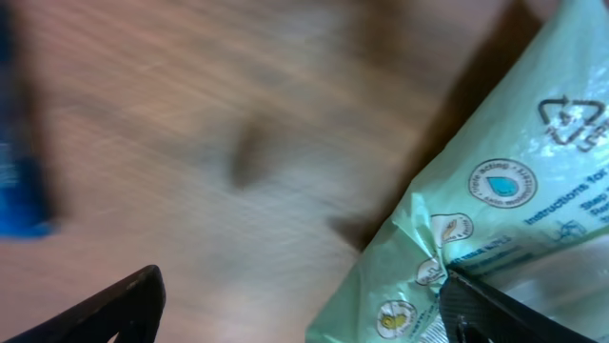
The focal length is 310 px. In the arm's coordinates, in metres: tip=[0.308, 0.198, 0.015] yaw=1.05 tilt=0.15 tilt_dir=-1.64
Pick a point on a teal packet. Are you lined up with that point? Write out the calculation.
Teal packet: pixel (504, 203)
Going straight down, the gripper lands at: (311, 226)
Offset right in the image ≈ 0.052 m
Offset up in the image ≈ 0.031 m
Image right, in the arm's axes = (cos(yaw), sin(yaw)) = (cos(1.05), sin(1.05)) = (0.498, 0.867)
Image up, in the arm's axes = (-sin(yaw), cos(yaw)) = (-0.867, 0.498)
Move = offset right * image right + offset up * image up = 0.052 * (0.498, 0.867) + 0.031 * (-0.867, 0.498) = (-0.001, 0.061) m
Goal = tip + move = (0.308, 0.198) + (-0.001, 0.061) = (0.307, 0.259) m
Length of the move = sqrt((-0.001)^2 + 0.061^2) = 0.061 m
Lined up (within 0.02 m)? 0.061 >= 0.02, so no
